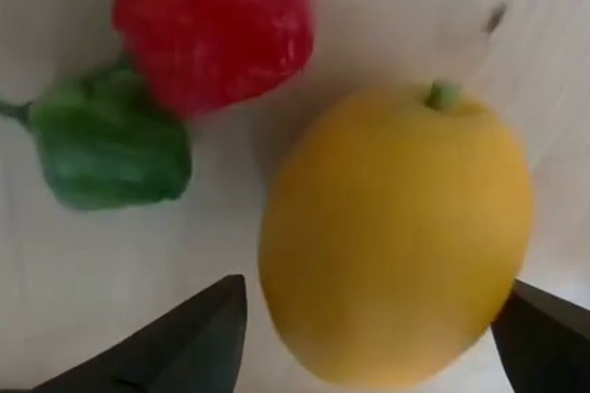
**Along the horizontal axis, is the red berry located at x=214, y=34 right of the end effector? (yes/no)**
No.

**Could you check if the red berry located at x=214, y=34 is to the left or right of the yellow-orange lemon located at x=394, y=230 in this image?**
Left.

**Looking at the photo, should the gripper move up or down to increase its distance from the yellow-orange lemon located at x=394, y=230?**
Down.

